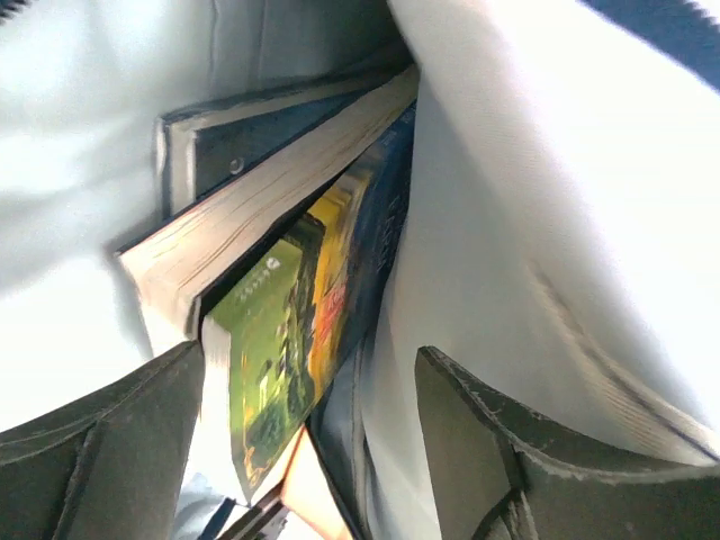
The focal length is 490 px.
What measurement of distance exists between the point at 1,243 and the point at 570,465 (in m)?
0.171

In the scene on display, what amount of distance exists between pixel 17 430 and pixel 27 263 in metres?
0.105

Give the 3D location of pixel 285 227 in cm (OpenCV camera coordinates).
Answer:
(-2.7, -1.5, 17.2)

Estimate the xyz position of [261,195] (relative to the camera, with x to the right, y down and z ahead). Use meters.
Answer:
(-0.037, -0.028, 0.179)

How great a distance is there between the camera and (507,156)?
0.412 feet

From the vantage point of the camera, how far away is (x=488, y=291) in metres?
0.155

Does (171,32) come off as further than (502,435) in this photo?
Yes

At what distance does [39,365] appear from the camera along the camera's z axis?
0.180 metres

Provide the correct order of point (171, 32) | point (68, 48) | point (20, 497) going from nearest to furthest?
point (20, 497), point (68, 48), point (171, 32)

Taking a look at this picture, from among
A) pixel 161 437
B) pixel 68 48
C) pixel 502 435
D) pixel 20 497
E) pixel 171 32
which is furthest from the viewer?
pixel 171 32

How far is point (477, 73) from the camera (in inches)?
4.86

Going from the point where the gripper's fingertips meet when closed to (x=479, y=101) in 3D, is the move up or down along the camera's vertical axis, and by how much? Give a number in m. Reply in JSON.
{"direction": "up", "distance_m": 0.068}

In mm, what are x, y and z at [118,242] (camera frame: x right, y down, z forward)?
(-100, -11, 195)

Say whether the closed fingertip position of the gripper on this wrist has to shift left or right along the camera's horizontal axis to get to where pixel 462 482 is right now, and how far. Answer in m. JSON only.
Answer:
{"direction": "right", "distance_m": 0.036}

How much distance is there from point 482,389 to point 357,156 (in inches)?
5.05

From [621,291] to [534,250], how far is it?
0.92 inches

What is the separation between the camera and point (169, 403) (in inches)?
4.42

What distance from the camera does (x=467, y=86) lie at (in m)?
0.127

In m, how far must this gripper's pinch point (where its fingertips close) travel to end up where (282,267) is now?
0.033

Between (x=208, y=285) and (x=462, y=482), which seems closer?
(x=462, y=482)

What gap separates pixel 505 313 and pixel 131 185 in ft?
0.489

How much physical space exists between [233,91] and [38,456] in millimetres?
187

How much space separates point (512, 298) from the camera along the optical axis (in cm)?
14.6

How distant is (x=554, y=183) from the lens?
0.391 ft

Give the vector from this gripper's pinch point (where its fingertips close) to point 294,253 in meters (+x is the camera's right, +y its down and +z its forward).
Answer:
(-0.008, -0.031, 0.021)

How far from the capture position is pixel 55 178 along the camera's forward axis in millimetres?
159

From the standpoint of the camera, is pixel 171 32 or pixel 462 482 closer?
pixel 462 482
